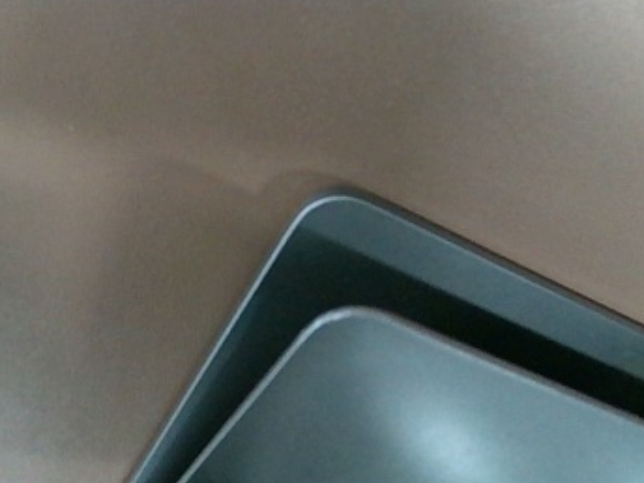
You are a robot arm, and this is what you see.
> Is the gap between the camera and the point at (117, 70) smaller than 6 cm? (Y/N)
N
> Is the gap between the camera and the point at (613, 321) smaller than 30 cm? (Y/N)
Y
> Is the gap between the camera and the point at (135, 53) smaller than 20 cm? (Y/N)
Y
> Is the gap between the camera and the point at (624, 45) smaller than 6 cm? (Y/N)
N
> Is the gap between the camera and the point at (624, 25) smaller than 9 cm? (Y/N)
N
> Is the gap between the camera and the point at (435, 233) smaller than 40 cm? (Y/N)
Y
